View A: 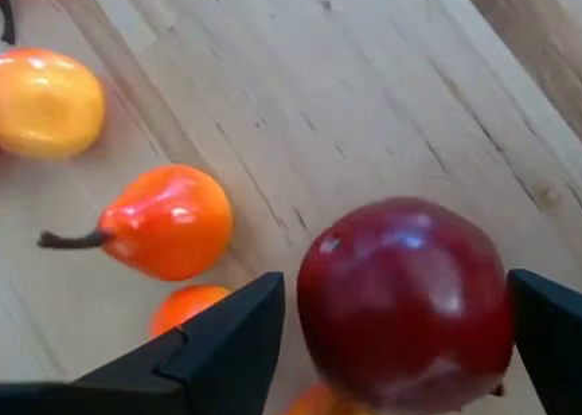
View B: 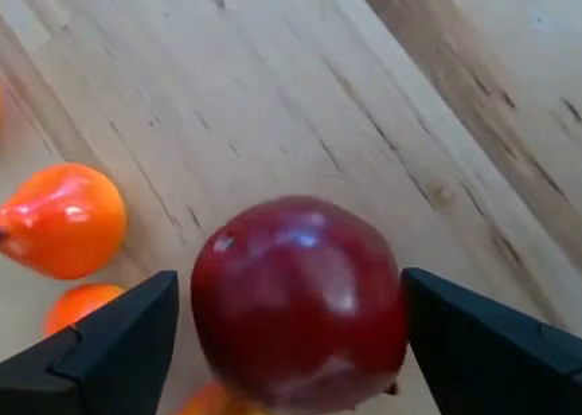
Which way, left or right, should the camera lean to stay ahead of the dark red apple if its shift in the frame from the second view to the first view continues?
right
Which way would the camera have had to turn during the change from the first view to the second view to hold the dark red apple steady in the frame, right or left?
left
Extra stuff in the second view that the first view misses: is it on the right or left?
right
